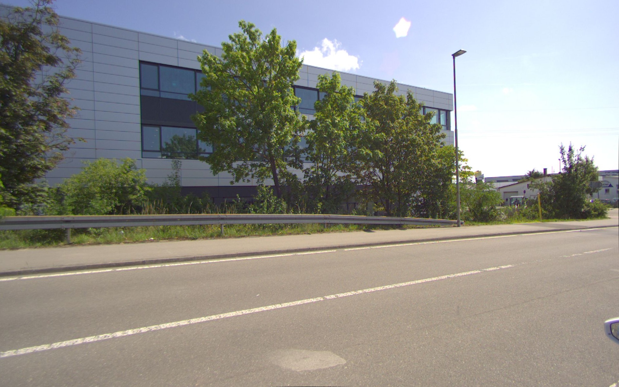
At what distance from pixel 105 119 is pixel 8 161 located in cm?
1360

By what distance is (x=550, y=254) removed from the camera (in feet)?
27.8

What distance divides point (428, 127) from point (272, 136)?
881 centimetres

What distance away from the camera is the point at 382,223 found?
14.4 m

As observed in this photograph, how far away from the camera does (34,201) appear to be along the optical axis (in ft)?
29.8

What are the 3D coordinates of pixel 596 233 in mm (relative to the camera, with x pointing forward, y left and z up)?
(13211, -11846, -1522)

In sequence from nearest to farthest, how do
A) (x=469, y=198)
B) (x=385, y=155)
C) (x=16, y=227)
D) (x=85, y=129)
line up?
(x=16, y=227), (x=385, y=155), (x=469, y=198), (x=85, y=129)

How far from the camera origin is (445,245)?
972 centimetres

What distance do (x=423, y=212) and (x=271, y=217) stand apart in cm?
929

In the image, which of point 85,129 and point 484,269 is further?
point 85,129

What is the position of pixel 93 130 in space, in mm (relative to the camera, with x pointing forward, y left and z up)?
(21136, 14499, 4180)

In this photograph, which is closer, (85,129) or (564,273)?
(564,273)

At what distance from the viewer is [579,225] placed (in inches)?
660

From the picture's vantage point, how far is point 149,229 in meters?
9.80

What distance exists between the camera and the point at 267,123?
486 inches

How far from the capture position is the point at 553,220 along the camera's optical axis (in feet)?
61.7

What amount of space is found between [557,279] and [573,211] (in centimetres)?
2300

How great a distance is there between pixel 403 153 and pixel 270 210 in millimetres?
9643

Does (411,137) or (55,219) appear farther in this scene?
(411,137)

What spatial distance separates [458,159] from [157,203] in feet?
50.3

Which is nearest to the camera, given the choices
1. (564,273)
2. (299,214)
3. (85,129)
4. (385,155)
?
(564,273)

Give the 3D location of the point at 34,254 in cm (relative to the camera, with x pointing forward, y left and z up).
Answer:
(694, 607, -123)

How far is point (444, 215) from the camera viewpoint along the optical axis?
16788mm
